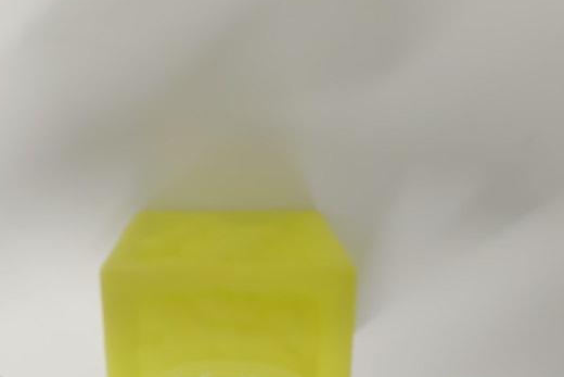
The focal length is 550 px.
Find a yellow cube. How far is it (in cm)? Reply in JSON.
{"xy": [230, 305], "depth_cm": 12.2}
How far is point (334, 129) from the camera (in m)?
0.159
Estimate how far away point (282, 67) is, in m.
0.155
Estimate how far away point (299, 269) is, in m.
0.120
